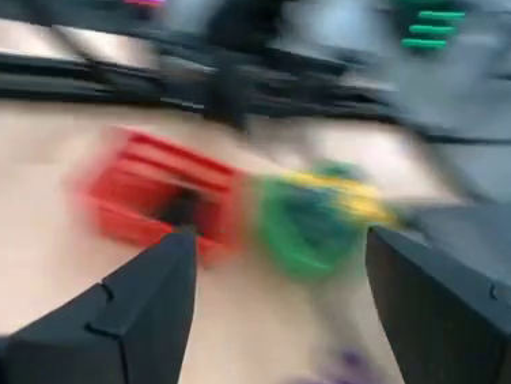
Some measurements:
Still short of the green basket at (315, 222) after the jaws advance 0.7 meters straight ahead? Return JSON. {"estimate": false}
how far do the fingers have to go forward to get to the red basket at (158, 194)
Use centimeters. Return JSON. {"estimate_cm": 35.5}
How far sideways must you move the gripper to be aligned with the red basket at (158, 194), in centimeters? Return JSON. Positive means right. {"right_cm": -10.8}
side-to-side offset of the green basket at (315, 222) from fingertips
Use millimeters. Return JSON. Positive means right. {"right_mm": 61}
